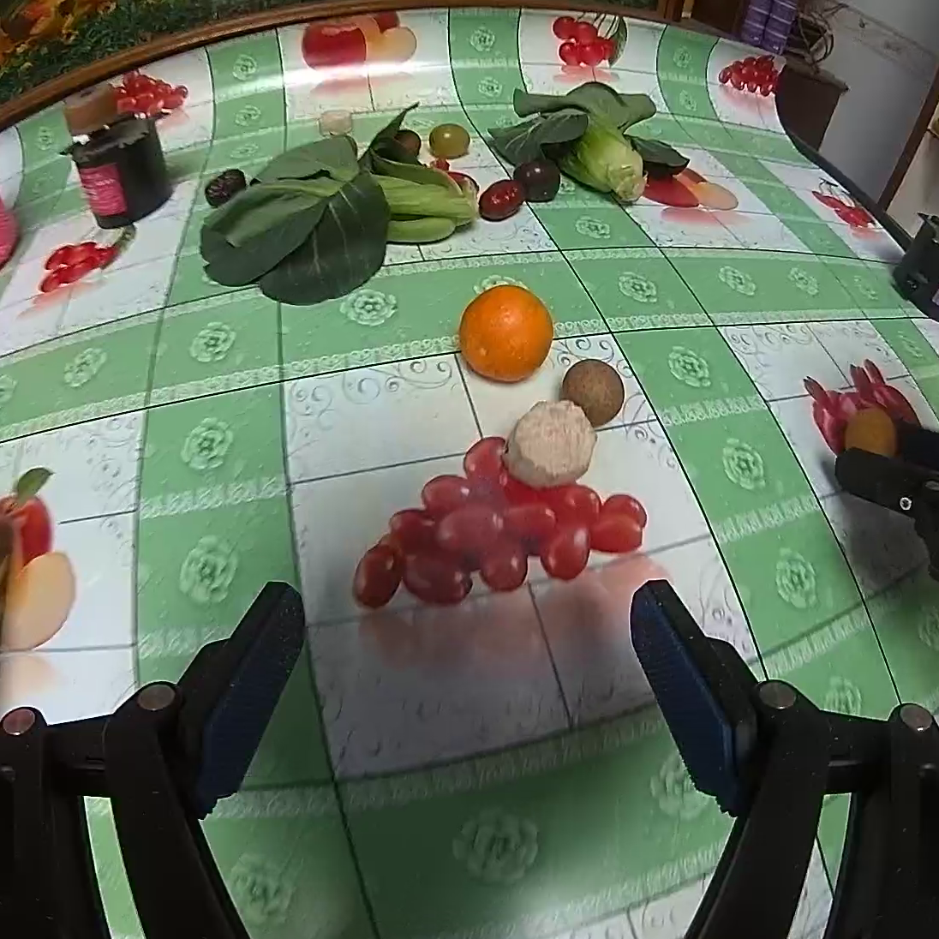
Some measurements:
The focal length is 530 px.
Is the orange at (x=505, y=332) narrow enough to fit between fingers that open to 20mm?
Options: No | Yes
No
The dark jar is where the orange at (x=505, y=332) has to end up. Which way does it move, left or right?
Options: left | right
left
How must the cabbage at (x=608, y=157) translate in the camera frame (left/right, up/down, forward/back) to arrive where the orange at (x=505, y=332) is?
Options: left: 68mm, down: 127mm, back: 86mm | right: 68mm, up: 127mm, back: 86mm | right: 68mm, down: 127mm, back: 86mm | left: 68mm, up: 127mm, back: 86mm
left: 68mm, down: 127mm, back: 86mm
